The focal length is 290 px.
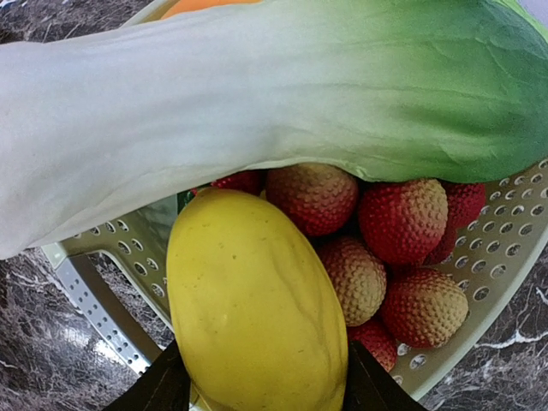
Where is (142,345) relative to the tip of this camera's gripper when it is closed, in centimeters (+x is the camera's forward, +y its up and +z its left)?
(0.6, -0.3, 4.9)

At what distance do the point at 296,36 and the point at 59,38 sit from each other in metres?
0.266

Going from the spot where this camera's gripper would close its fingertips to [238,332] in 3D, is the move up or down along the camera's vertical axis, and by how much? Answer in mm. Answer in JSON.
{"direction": "up", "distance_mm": 21}

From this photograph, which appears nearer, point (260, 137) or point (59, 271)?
point (260, 137)

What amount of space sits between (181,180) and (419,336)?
10.9cm

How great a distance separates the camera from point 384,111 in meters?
0.067

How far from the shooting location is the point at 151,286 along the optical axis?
0.141 metres

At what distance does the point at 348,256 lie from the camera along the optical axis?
0.362 ft

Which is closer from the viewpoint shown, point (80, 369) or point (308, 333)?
point (308, 333)

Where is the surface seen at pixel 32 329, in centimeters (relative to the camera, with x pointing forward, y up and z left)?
(17.9, -10.5, 19.8)

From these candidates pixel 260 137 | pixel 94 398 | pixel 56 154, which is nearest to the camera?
pixel 56 154

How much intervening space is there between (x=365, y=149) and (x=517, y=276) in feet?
0.339

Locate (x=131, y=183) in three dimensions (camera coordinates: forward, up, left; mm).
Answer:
(56, 5, 27)

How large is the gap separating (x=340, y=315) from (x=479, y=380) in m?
0.222

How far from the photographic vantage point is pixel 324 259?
0.114 meters

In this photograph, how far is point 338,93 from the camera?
0.063 meters

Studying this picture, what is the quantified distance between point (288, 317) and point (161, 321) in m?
0.144

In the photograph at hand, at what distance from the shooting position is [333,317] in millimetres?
76

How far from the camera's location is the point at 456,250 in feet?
0.504

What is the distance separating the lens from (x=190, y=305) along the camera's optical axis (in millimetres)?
71

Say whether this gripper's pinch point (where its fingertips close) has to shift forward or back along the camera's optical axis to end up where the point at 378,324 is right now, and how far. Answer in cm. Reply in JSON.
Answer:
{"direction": "forward", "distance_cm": 2.4}

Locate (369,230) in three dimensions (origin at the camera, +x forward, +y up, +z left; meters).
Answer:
(0.105, -0.009, -0.039)

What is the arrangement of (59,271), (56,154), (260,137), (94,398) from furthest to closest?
(94,398) → (59,271) → (260,137) → (56,154)

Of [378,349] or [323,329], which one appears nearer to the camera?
[323,329]

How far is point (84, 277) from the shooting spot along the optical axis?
9.9cm

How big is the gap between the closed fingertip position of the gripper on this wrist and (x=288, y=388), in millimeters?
29
